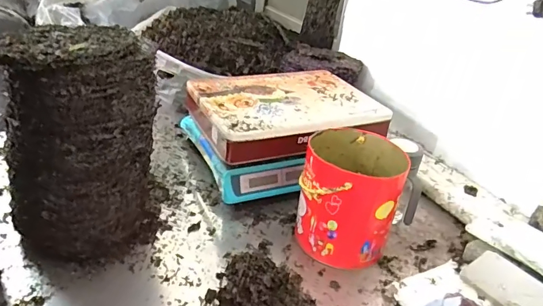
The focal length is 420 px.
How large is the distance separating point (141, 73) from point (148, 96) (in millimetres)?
39

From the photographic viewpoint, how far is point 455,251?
2.499ft

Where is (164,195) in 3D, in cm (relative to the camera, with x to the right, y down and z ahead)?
(-20.9, 8.4, 82.1)

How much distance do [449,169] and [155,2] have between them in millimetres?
1052

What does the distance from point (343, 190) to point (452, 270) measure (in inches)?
9.18

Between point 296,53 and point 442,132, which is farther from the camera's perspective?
point 296,53

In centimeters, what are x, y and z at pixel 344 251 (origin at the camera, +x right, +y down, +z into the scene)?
(11.9, 16.1, 68.5)

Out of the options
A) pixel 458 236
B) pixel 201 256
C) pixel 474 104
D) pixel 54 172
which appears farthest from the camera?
pixel 474 104

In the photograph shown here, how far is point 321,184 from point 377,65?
0.60m

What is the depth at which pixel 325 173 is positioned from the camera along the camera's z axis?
0.65 m

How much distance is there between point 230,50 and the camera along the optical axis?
118.5 centimetres

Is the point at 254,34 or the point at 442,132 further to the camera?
the point at 254,34

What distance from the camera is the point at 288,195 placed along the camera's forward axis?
85.9 cm

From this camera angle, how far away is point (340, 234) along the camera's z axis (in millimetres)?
671

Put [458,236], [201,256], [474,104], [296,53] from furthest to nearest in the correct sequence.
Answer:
[296,53]
[474,104]
[458,236]
[201,256]

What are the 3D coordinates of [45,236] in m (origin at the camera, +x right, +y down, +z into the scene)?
(-0.337, 0.124, 0.624)

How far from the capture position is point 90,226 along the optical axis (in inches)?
24.87

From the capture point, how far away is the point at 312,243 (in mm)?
705

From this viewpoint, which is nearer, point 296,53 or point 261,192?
point 261,192

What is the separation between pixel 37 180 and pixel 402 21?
90.6 centimetres

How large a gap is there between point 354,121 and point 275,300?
38.8 centimetres

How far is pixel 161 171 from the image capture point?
0.90m

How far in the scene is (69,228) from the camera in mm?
620
